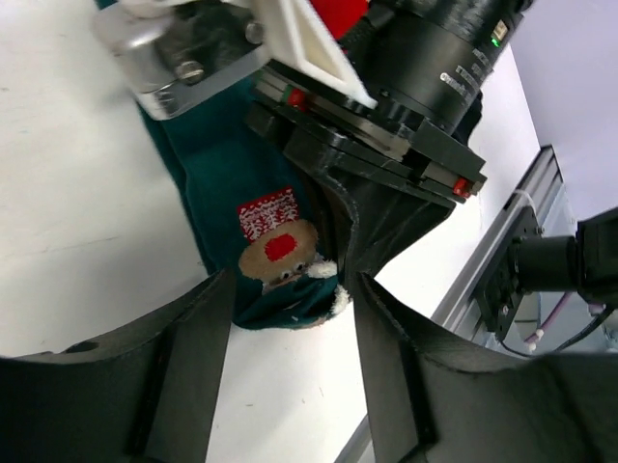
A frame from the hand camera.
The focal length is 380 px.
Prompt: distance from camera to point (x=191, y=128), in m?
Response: approximately 0.188m

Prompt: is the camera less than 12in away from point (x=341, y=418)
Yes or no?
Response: yes

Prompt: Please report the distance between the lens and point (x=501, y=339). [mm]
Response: approximately 397mm

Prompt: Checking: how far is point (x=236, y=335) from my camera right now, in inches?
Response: approximately 8.0in

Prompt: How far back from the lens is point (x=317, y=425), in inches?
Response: approximately 9.2in

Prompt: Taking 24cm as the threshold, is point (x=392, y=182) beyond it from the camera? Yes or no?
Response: no

